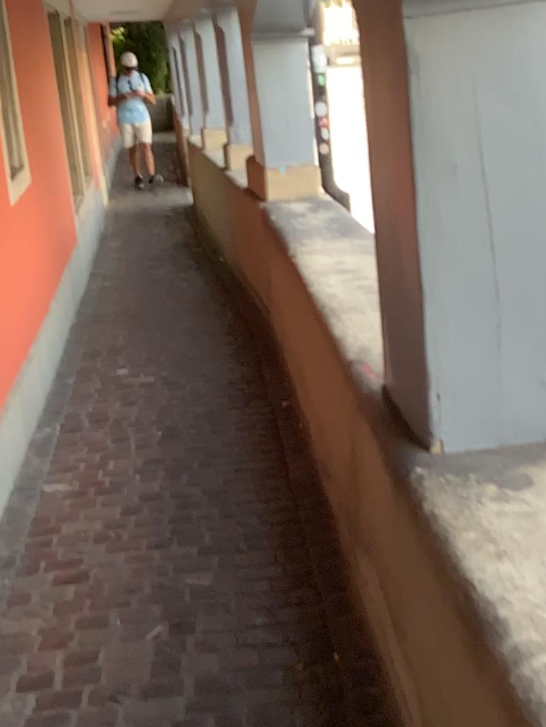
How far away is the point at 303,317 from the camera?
3.81m

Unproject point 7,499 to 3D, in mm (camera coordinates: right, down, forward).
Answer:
(-903, 463, 3759)

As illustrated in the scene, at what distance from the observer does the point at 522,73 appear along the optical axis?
1.95 metres

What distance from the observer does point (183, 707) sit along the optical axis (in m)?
2.48

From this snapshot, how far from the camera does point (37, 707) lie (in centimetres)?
254

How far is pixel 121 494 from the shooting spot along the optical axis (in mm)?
3800

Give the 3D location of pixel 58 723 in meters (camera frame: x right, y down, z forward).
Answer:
(-0.48, 0.81, 2.47)

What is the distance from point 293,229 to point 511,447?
9.26 feet

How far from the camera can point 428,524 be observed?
1840 mm

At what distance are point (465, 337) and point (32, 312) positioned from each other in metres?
3.34

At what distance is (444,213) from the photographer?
6.60ft

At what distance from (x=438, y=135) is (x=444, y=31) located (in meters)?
0.18

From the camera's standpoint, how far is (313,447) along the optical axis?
3.30 m

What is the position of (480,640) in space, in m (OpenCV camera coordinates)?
(0.29, 0.39, 1.51)

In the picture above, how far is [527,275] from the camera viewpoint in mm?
2058
